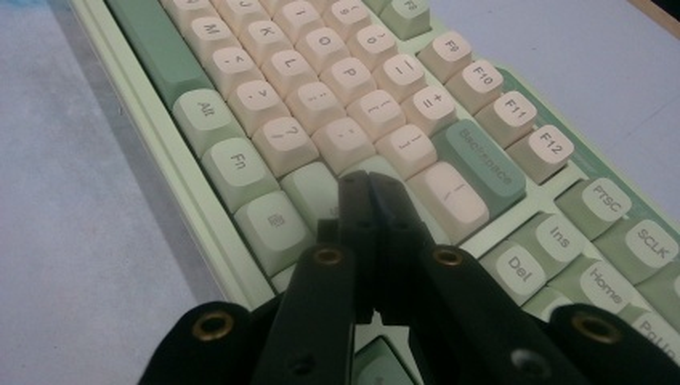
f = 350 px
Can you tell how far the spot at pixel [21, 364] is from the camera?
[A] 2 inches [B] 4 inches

B

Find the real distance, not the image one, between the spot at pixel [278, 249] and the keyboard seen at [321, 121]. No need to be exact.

2 inches

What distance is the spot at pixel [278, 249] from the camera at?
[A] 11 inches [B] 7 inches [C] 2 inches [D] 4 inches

D

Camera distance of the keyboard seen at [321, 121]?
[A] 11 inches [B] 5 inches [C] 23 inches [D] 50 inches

B

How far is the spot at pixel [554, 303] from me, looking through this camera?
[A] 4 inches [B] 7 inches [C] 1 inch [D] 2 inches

A

